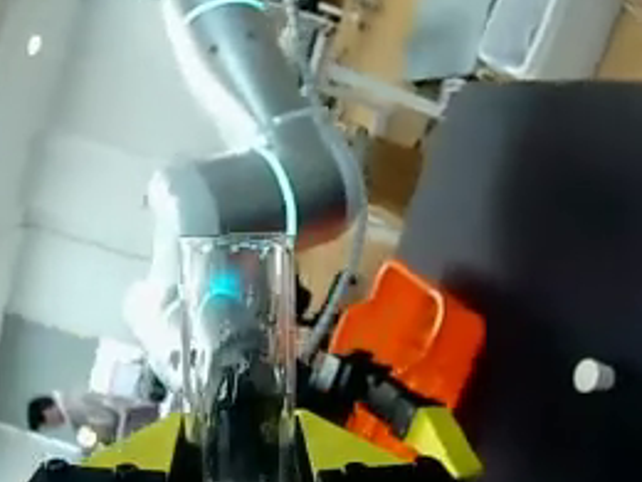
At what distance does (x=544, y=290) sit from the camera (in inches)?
16.78

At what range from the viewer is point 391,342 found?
596 millimetres

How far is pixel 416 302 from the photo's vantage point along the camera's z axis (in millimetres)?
589

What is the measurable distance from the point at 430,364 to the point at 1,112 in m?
4.09

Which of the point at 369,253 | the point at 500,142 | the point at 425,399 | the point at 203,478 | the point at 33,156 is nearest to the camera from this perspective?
the point at 203,478

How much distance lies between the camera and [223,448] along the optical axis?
10.3 centimetres

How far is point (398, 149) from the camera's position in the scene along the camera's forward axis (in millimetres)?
2391

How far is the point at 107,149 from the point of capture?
16.016 feet

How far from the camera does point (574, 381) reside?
14.23 inches

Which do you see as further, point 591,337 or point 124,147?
point 124,147

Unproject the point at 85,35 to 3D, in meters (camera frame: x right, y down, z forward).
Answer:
(-2.302, -2.063, 4.571)

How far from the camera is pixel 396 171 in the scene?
237.4 cm

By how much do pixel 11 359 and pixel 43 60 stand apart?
133.56 inches

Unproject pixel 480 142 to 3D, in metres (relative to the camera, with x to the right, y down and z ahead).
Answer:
(0.187, -0.112, 0.584)

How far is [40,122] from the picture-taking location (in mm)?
4601

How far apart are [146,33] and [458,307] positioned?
5094 millimetres

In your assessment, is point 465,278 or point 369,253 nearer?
point 465,278

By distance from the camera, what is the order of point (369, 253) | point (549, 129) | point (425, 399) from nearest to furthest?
point (425, 399), point (549, 129), point (369, 253)

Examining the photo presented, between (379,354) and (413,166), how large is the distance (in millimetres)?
1905

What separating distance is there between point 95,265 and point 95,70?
2.04 m

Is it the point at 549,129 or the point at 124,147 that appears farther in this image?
the point at 124,147

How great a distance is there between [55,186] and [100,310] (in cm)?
142.8

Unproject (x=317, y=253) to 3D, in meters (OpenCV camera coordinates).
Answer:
(-0.023, 0.083, 3.502)
